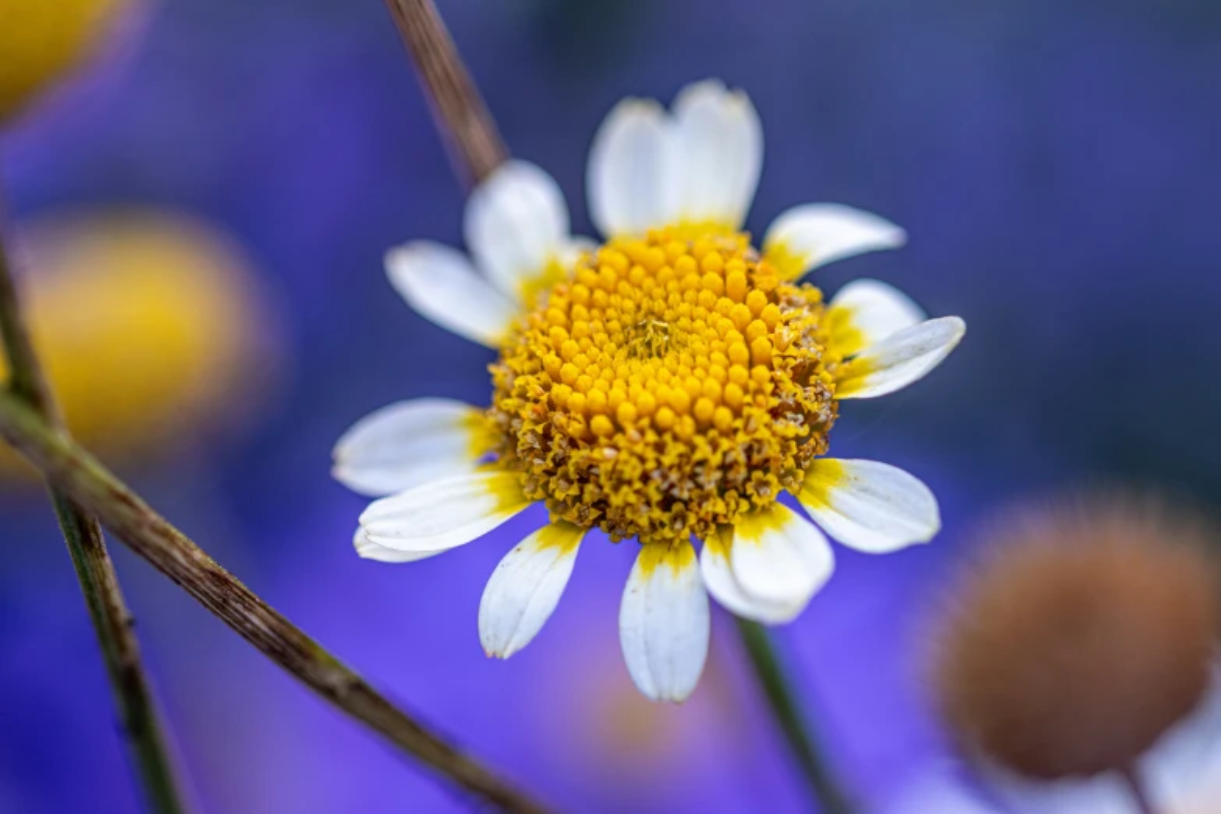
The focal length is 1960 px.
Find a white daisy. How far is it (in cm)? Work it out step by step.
Position in the image: (649, 390)
Endpoints: (378, 559), (878, 217)
Span in pixels = √((878 - 378)² + (559 - 217)²) = 606 px
Actual span ≈ 2.1 cm
Depth = focal length · actual span / span in pixels = 1960 · 2.1 / 606 = 6.8 cm
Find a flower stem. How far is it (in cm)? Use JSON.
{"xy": [792, 719], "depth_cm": 7.5}
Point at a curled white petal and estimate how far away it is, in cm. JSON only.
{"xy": [445, 512], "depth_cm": 6.6}
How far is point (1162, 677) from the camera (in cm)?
7.8
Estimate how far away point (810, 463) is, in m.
0.066
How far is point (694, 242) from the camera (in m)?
0.071
